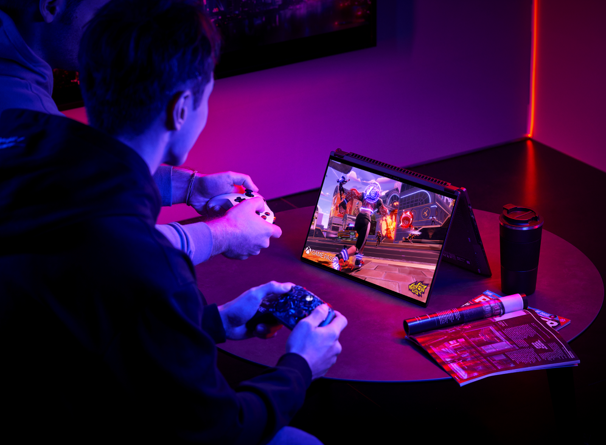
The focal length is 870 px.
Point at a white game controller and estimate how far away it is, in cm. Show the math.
Location: (235, 200)
Opposite edges: (207, 202), (273, 212)
Span in the image = sqrt((273 - 207)^2 + (212 - 202)^2) = 67 px
True span: about 14.1 cm
Depth = focal length * true span / span in the image = 870 * 14.1 / 67 = 183.1 cm
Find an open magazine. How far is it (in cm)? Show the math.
Location: (494, 346)
Opposite edges: (406, 337), (571, 349)
Span in the image = sqrt((571 - 406)^2 + (349 - 337)^2) = 165 px
True span: about 29.3 cm
Depth = focal length * true span / span in the image = 870 * 29.3 / 165 = 154.5 cm
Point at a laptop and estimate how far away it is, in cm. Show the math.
Location: (390, 227)
Opposite edges: (316, 205), (485, 255)
Span in the image = sqrt((485 - 316)^2 + (255 - 205)^2) = 176 px
True span: about 35.9 cm
Depth = focal length * true span / span in the image = 870 * 35.9 / 176 = 177.5 cm
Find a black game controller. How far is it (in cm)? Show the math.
Location: (288, 309)
Opposite edges: (246, 321), (329, 305)
Span in the image = sqrt((329 - 246)^2 + (321 - 305)^2) = 85 px
True span: about 14.0 cm
Depth = focal length * true span / span in the image = 870 * 14.0 / 85 = 143.3 cm
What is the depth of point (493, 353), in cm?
151.6
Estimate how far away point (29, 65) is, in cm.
169.8
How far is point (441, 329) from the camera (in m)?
1.588
